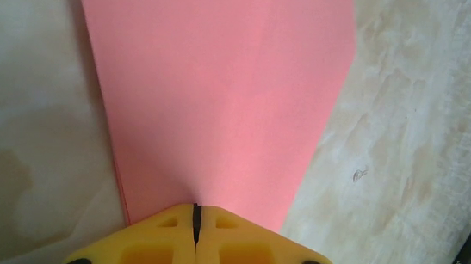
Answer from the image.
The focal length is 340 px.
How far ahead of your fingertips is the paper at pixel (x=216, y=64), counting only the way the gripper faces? Roughly 1.3 cm
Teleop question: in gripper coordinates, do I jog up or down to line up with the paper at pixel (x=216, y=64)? Up
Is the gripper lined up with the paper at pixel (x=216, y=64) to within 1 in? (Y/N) N
